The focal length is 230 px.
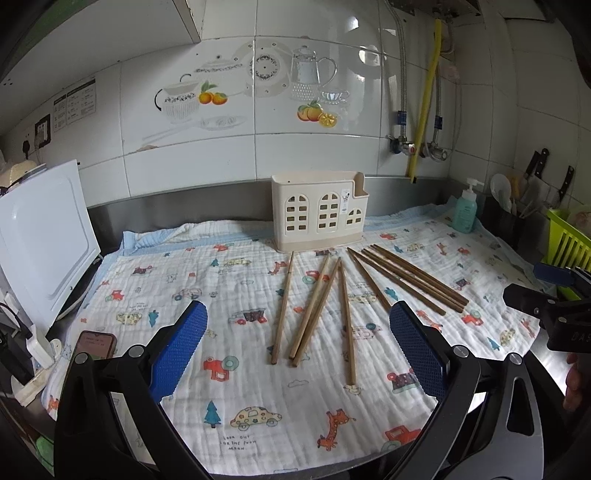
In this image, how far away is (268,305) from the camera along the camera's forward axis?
1.055 feet

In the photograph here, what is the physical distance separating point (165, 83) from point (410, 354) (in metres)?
0.593

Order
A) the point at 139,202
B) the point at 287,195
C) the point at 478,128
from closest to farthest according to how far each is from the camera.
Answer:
the point at 287,195 < the point at 139,202 < the point at 478,128

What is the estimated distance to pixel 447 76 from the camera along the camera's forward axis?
1.575 feet

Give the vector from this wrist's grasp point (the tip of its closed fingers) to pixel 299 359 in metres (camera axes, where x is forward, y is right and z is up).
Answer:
(0.109, 0.002, -0.105)

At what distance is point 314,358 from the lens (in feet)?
0.798

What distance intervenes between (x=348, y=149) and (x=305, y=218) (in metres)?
0.256

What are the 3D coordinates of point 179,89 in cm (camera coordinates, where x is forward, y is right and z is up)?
(37.3, -26.3, 33.1)

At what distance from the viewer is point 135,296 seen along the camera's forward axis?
311mm

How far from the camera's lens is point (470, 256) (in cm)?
42.4

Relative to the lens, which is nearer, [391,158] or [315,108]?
[315,108]

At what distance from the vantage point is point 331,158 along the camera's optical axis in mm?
548

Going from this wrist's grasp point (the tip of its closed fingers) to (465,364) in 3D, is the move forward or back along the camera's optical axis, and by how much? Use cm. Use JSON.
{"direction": "back", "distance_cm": 7.7}

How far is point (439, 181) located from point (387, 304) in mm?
557

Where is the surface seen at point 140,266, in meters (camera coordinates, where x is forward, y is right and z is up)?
(0.385, -0.326, -0.056)

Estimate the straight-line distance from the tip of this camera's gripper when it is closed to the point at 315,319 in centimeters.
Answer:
18.2

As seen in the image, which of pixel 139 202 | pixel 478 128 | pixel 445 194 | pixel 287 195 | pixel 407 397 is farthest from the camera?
pixel 445 194

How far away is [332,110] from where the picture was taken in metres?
0.488

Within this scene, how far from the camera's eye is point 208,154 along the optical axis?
1.532 feet

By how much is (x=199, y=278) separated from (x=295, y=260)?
179mm

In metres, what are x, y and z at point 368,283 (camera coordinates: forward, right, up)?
(0.362, 0.118, -0.074)

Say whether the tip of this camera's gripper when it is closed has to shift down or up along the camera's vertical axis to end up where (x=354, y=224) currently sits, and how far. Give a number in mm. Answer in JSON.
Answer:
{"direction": "up", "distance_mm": 65}

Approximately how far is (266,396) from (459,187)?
0.792 metres

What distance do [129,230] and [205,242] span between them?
0.227m

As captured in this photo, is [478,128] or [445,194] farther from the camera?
[445,194]

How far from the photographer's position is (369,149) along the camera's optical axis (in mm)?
559
